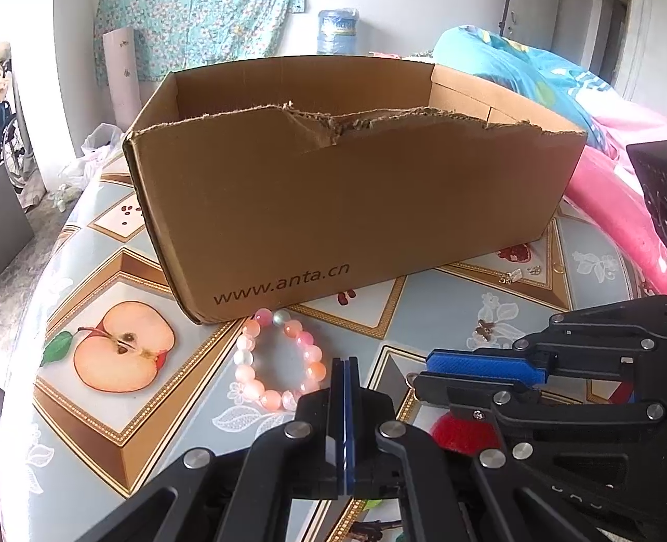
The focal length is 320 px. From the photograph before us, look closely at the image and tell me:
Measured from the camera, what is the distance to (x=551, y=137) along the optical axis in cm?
16.4

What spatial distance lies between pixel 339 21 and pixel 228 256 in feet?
6.720

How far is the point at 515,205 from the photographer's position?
0.201 metres

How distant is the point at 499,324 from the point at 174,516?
198mm

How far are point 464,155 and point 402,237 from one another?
59 millimetres

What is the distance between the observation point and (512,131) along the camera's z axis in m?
0.148

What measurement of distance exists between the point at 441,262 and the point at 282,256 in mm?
117

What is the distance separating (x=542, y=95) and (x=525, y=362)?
0.595 metres

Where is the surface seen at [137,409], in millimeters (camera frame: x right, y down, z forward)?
(-101, 69, 129)

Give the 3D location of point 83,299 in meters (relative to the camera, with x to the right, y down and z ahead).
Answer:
(-0.177, 0.017, 0.174)

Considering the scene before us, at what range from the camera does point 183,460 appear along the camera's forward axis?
6.3 cm

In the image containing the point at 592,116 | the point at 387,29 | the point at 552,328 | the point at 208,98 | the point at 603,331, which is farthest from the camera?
the point at 387,29

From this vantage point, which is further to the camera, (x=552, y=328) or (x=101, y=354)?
(x=101, y=354)

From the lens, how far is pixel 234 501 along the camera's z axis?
51 millimetres

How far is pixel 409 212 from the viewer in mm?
167

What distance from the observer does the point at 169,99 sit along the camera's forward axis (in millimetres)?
199

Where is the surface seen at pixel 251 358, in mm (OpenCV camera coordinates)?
(-42, 44, 155)

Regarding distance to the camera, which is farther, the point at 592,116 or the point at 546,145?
the point at 592,116

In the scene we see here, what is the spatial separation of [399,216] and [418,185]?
2.0 centimetres

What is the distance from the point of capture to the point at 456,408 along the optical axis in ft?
0.395

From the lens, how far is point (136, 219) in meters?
0.243

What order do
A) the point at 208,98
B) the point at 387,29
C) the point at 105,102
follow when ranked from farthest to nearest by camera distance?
the point at 387,29
the point at 105,102
the point at 208,98

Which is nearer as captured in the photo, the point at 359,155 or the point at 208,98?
the point at 359,155
